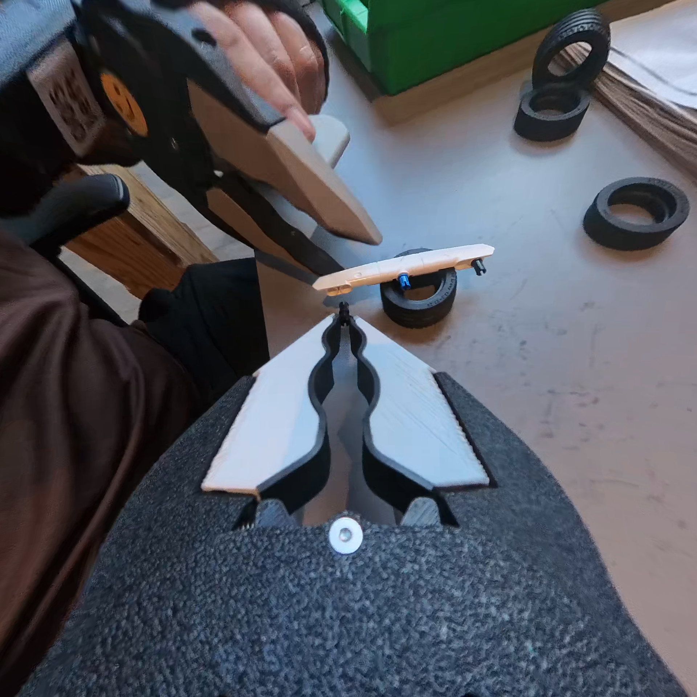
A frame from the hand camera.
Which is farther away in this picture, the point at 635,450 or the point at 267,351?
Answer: The point at 267,351
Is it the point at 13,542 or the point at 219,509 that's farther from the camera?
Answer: The point at 13,542
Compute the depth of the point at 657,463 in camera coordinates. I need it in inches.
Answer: 5.0 in
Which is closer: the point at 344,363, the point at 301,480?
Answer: The point at 301,480
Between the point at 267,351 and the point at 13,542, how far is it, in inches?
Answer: 8.8 in
